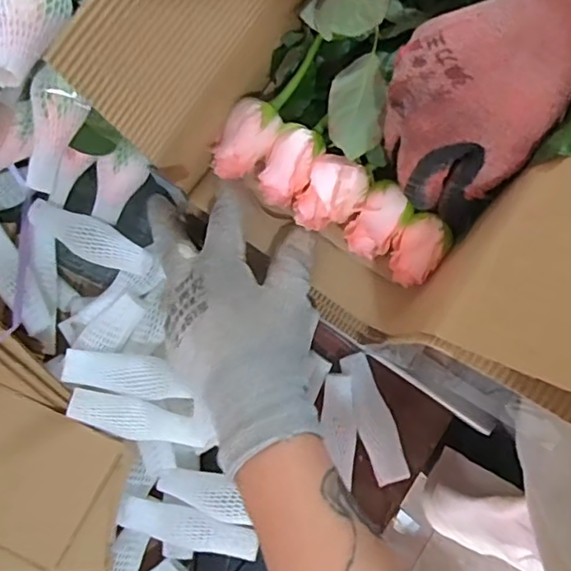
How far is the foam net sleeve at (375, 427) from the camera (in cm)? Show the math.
Edge pixels: (352, 354), (395, 483)
Real size ≈ 9.5 cm
Size in the image = √((395 − 352)² + (483 − 354)²) = 136 px
Focal length ≈ 590 px
Distance from the camera = focal length × real size / size in the image = 590 × 9.5 / 136 = 41.2 cm
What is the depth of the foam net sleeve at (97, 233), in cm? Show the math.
Edge pixels: (30, 208), (150, 268)
Real size ≈ 9.1 cm
Size in the image = √((150 − 30)² + (268 − 208)²) = 134 px
Distance from the camera = focal length × real size / size in the image = 590 × 9.1 / 134 = 40.1 cm
